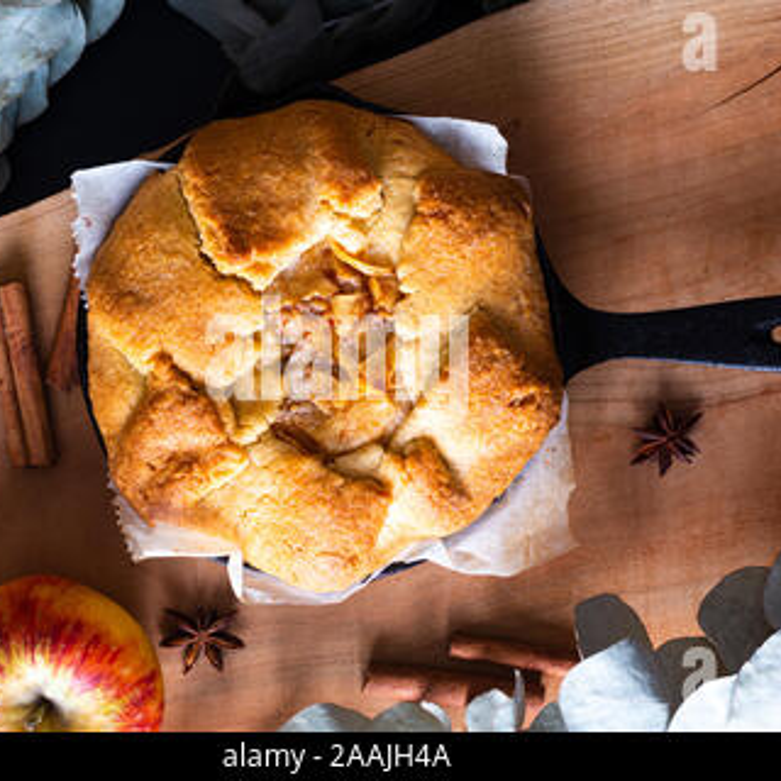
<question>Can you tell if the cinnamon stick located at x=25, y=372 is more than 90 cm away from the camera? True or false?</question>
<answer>false</answer>
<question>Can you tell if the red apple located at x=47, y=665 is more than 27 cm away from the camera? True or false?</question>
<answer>true</answer>
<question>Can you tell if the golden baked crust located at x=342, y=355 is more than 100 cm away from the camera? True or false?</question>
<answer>false</answer>
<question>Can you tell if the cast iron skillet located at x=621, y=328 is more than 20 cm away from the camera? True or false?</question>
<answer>true</answer>
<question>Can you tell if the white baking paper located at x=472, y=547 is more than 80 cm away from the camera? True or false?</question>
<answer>false</answer>
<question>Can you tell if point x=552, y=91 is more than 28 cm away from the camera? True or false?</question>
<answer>true</answer>
